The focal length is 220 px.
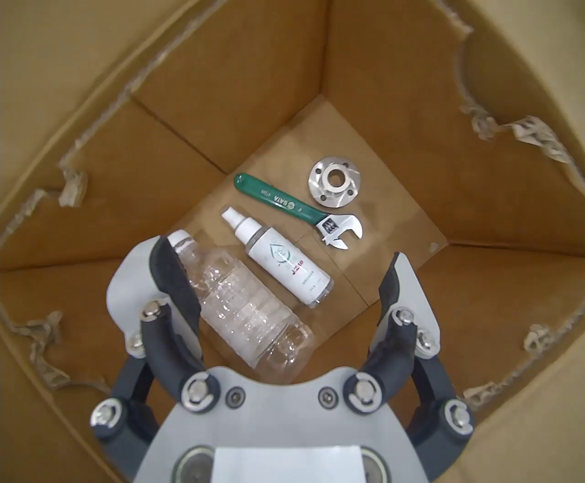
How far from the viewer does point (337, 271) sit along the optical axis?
25.1 centimetres

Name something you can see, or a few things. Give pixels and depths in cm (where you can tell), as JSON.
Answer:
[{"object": "green-handled wrench", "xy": [292, 211], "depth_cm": 24.4}, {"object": "clear plastic bottle", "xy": [246, 312]}, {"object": "round metal flange", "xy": [334, 180], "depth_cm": 24.6}, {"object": "white spray bottle", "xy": [300, 277], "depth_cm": 22.1}]

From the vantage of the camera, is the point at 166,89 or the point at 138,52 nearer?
the point at 138,52

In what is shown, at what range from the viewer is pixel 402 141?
0.194m

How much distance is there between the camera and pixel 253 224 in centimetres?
23.6

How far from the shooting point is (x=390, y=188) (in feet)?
0.798

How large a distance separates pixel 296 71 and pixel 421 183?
0.519 feet

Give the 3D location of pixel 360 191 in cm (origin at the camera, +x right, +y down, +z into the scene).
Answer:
(8.6, -5.9, 24.6)

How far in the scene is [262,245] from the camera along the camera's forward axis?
0.732 ft

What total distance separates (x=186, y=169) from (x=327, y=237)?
155 mm

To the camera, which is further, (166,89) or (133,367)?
(166,89)

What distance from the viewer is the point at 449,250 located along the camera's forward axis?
0.228 metres

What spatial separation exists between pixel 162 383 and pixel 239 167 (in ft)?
0.769

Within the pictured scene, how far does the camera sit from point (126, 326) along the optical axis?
0.080 metres

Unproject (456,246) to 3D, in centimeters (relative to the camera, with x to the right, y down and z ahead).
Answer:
(18.2, 0.3, 22.4)

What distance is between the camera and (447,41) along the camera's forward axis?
4.27 inches

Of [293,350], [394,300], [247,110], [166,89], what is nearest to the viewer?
[394,300]

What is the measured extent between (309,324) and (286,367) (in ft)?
0.173
